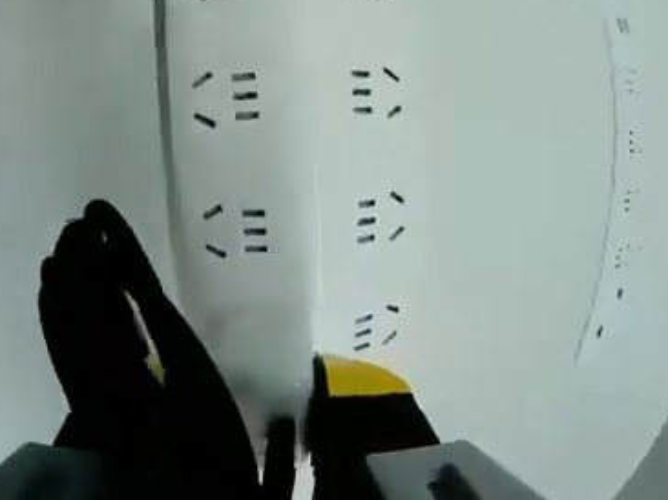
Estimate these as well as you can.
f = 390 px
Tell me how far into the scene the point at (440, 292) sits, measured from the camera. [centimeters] 20.4 cm
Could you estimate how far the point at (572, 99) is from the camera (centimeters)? 20.1 cm
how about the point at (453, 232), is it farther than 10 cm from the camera yes
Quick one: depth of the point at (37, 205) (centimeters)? 13.5 cm
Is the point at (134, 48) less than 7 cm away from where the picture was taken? no
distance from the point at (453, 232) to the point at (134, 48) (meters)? 0.176 m
